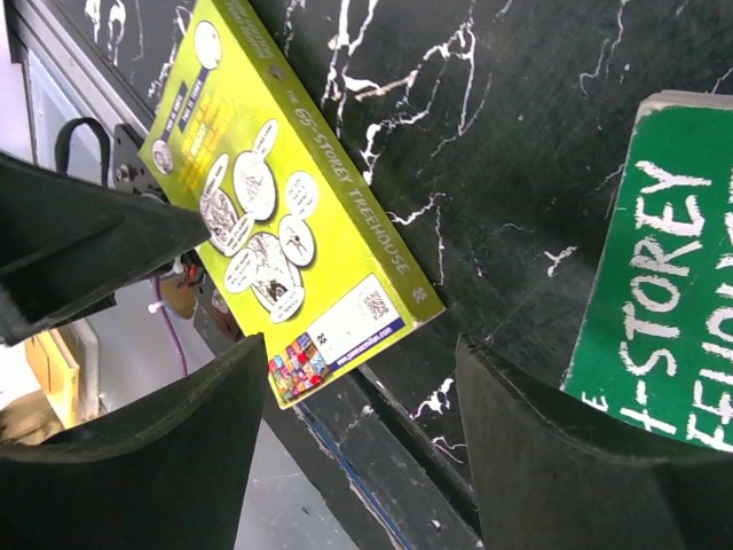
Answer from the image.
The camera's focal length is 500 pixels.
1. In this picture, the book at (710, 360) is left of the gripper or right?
Right
